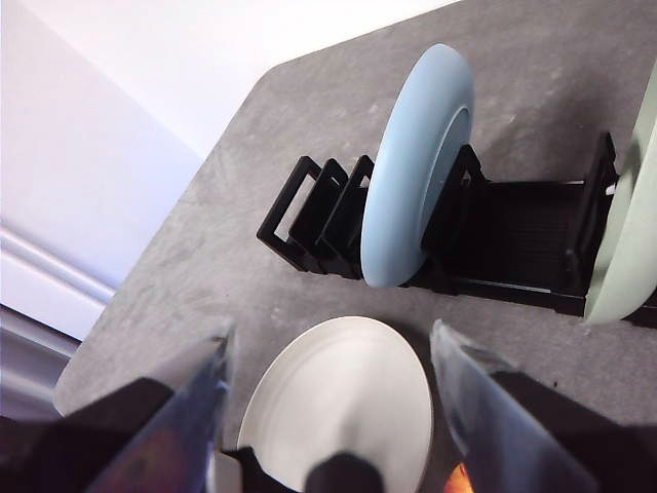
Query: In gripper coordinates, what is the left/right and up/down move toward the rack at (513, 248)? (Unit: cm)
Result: 15.3 centimeters right, 7.4 centimeters down.
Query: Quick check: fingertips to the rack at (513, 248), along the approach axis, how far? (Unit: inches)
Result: 10.0 inches.
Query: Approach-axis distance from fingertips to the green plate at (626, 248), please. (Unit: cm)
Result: 7.6 centimeters.
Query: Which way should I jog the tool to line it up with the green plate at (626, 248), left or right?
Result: Right.
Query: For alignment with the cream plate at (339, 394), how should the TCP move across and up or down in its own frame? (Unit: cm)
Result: 0.3 centimeters right, 21.2 centimeters down.
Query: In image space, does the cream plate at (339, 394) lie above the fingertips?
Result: No.
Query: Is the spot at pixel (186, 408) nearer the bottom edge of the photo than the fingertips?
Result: Yes.
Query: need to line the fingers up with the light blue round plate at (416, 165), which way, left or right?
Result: Right.
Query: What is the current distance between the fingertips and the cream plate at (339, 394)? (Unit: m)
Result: 0.316 meters.
